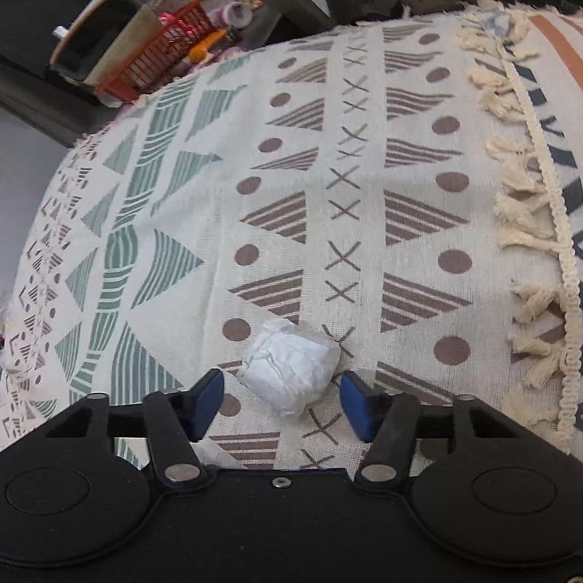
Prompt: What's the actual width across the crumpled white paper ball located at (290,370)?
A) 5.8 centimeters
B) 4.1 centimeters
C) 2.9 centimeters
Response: B

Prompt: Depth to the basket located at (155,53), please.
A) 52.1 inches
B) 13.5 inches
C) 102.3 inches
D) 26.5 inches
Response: B

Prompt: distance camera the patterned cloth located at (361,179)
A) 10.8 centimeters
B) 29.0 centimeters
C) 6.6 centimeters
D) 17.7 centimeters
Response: D

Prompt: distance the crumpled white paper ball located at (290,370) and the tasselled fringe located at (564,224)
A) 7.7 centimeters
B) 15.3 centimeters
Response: B

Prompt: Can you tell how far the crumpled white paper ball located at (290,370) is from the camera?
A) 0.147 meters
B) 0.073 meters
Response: A

